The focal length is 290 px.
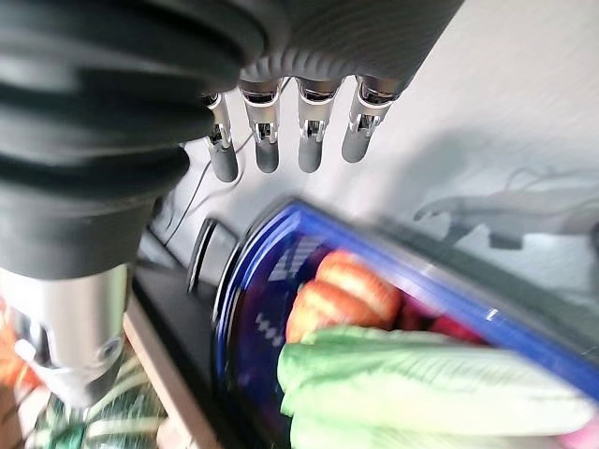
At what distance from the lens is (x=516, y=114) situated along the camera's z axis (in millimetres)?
524

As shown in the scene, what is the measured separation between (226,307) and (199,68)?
39.1cm

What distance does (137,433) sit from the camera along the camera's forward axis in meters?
0.35

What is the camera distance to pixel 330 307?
389 millimetres

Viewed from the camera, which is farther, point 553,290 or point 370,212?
point 370,212

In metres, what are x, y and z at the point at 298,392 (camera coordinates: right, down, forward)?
(0.015, 0.168, 0.325)

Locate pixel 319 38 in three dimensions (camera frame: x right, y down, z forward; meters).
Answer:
(0.008, -0.044, 0.067)

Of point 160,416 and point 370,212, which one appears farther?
point 370,212

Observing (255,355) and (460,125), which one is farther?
(460,125)

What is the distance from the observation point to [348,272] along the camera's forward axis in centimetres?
39.6

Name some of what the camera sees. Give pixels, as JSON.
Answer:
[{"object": "cabbages", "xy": [421, 394]}]

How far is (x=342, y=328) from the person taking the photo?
0.37 m

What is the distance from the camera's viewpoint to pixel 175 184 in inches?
2.65

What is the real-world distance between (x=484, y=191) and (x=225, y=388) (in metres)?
0.55

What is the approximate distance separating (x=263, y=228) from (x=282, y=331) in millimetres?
188

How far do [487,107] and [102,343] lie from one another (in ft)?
2.25

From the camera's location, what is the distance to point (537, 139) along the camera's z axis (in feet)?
1.66

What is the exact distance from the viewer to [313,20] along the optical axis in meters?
0.06
